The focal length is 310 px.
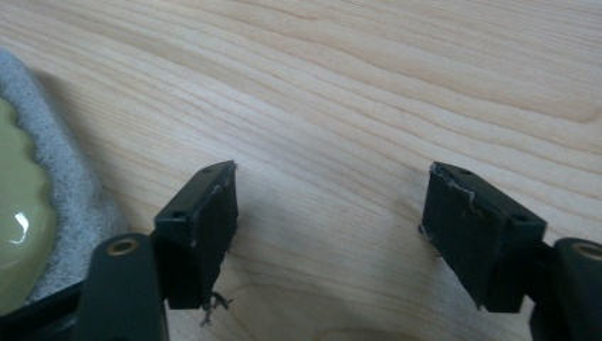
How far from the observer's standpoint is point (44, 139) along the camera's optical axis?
9.8cm

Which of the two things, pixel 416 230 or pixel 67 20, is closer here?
pixel 416 230

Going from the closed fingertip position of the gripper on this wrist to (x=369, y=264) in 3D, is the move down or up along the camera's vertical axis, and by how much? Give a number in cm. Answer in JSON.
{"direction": "down", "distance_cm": 2.4}

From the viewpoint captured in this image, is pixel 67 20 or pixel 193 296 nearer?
pixel 193 296

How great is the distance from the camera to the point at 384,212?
10.9 cm

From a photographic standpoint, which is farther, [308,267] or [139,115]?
[139,115]

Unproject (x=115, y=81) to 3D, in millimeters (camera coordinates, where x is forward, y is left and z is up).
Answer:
(136, 82, 39)

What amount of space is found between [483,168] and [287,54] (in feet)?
0.316

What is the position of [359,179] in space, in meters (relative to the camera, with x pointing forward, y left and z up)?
(0.115, -0.022, -0.004)

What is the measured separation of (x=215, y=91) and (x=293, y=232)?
0.071m

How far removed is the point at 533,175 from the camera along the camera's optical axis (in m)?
0.116

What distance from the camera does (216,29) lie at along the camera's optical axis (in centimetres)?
15.2

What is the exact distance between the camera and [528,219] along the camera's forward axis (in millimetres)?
61

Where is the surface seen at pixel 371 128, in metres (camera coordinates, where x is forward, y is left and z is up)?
(0.125, -0.029, 0.017)

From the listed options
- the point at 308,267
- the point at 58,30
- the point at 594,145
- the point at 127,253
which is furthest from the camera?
the point at 58,30

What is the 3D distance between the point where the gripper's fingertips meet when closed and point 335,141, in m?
0.021

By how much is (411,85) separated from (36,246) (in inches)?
5.53

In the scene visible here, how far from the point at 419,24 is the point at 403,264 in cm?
12.0

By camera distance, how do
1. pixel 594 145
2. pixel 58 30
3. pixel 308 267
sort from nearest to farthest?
pixel 308 267 → pixel 594 145 → pixel 58 30

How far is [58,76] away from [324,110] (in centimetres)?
12.0

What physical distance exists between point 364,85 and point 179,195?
9.4cm

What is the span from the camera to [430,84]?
13.6 centimetres

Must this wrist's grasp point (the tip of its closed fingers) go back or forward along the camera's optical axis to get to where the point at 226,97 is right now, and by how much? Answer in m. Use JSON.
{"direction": "forward", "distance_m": 0.020}

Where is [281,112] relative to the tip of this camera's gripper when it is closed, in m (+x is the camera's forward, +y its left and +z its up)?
(0.016, 0.017, 0.030)

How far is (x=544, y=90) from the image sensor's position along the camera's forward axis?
0.444ft

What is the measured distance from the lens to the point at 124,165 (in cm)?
11.7

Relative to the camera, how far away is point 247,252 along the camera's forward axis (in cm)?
10.2
